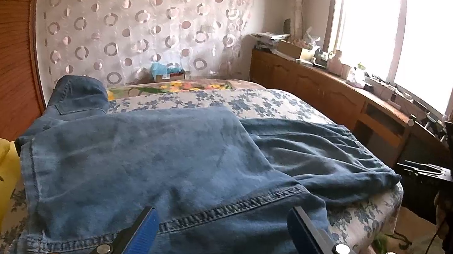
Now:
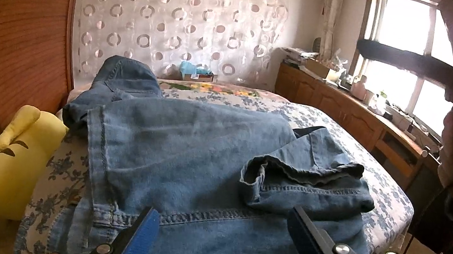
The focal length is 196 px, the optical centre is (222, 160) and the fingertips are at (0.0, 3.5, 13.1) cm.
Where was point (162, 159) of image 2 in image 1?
[81, 182]
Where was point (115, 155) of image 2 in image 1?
[45, 184]
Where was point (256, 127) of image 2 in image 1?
[186, 127]
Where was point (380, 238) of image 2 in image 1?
[359, 234]
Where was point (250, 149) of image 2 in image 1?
[181, 152]
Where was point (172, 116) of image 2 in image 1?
[93, 136]
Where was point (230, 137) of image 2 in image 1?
[149, 145]
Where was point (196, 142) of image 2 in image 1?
[116, 158]
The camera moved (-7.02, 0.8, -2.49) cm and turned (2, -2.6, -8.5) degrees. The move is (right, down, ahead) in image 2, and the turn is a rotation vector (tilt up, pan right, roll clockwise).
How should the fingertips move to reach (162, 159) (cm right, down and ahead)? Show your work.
In image 1: (81, 182)
Lens distortion: too large to triangulate
Estimated depth: about 18.2 cm
Right of the camera: about -5.8 cm
Down from the camera: about -0.1 cm
Offset = (right, down, depth) - fingertips = (-5.8, -0.1, 18.2) - (0.0, 3.5, 13.1) = (-5.8, -3.6, 5.1) cm
Would closing now pinch that exact spot? no
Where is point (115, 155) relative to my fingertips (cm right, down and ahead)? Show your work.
In image 1: (45, 184)
Lens distortion: too large to triangulate
Estimated depth: about 16.3 cm
Right of the camera: about -10.1 cm
Down from the camera: about -0.5 cm
Offset = (right, down, depth) - fingertips = (-10.1, -0.5, 16.3) - (0.0, 3.5, 13.1) = (-10.1, -4.0, 3.2) cm
Would closing now pinch that exact spot? no
